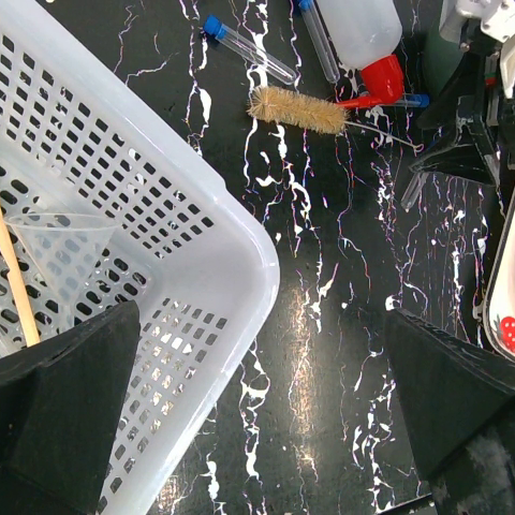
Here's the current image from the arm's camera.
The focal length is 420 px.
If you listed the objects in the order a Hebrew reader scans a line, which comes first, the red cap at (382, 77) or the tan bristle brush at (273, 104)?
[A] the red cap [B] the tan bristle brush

A

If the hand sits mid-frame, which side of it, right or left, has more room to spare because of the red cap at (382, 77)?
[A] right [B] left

B

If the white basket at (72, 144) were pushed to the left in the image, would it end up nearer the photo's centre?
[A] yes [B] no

B

